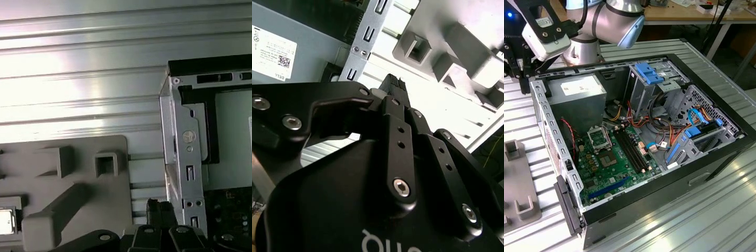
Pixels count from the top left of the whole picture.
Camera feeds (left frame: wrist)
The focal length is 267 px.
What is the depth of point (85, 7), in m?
0.365
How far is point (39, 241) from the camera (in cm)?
22.3
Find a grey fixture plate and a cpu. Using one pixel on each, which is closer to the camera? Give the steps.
Grey fixture plate: at (69, 193), depth ≈ 31.0 cm
Cpu: at (1, 220), depth ≈ 34.9 cm
Compare the depths: 31.0 < 34.9
Answer: grey fixture plate
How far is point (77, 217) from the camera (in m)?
0.364
